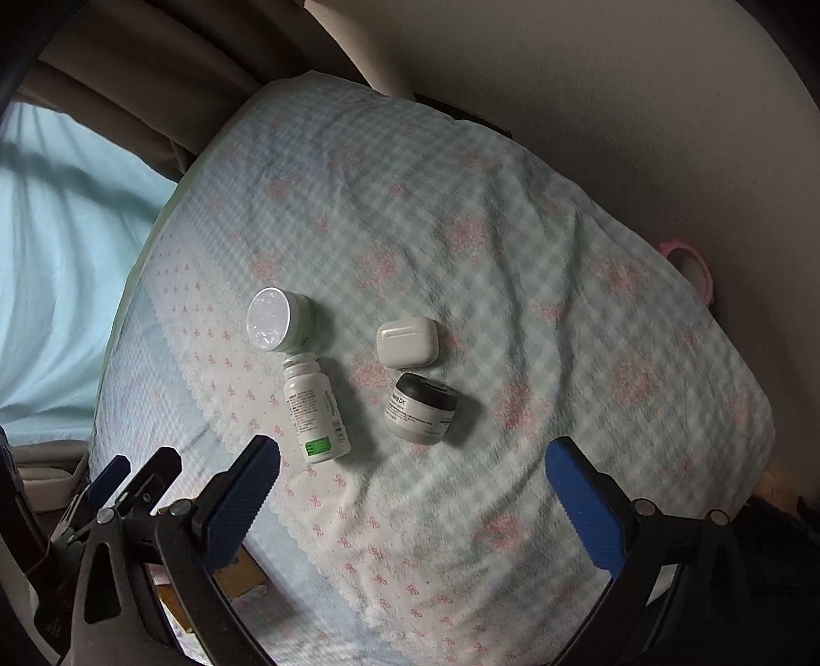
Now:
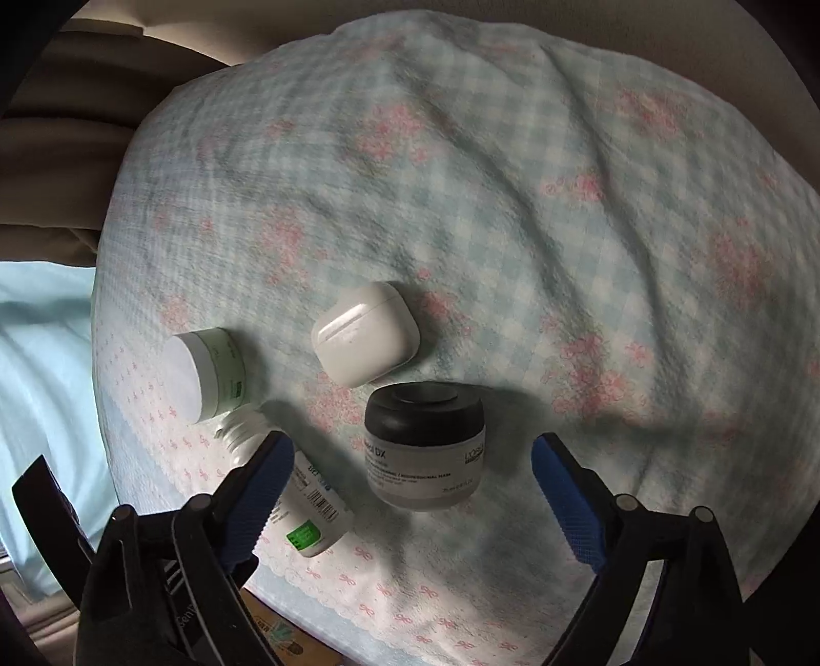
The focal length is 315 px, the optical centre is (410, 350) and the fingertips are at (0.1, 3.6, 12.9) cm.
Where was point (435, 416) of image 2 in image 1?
[435, 392]
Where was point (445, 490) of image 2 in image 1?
[426, 431]
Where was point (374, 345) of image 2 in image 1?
[412, 350]
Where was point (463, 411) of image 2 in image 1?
[449, 396]
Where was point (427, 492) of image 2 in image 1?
[416, 429]
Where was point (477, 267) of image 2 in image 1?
[481, 332]
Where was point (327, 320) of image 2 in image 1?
[390, 327]
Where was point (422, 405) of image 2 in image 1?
[429, 385]
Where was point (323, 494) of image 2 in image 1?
[341, 425]
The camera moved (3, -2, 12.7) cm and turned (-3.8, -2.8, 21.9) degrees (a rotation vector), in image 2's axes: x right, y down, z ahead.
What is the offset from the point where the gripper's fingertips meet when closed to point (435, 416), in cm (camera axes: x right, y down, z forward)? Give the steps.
Match in image 1: (435, 392)
Lens distortion: small
With the camera's turn undone = (435, 392) rotated by (3.8, 2.8, -21.9) degrees = (460, 356)
Shift in y = 356 - 416 = -60 px
Pixels from centre = 356 - 350 = 6 px
Depth = (focal length * move down - pixels from centre * move ahead) / shift = (315 * (-2) - 6 * 12.7) / (-60) = (-630 - 76.2) / (-60) = -706.2 / (-60) = 11.8 cm
Right of the camera = (x - centre x) * depth / focal length = (435 - 410) * 11.8 / 315 = 0.9 cm
Down from the camera = (y - centre y) * depth / focal length = (416 - 350) * 11.8 / 315 = 2.5 cm
From the fingertips = (right, down, depth) - fingertips = (0.9, 2.5, 11.8) - (0.1, 3.6, 12.9) = (0.8, -1.1, -1.1) cm
Between the fingers? maybe
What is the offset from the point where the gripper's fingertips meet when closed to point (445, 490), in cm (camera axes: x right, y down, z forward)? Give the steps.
Match in image 1: (426, 431)
Lens distortion: too large to triangulate
Estimated depth ≈ 11.9 cm
Right of the camera ≈ 1.5 cm
Down from the camera ≈ 5.7 cm
From the fingertips = (right, down, depth) - fingertips = (1.5, 5.7, 11.9) - (0.1, 3.6, 12.9) = (1.4, 2.1, -1.0) cm
Between the fingers? maybe
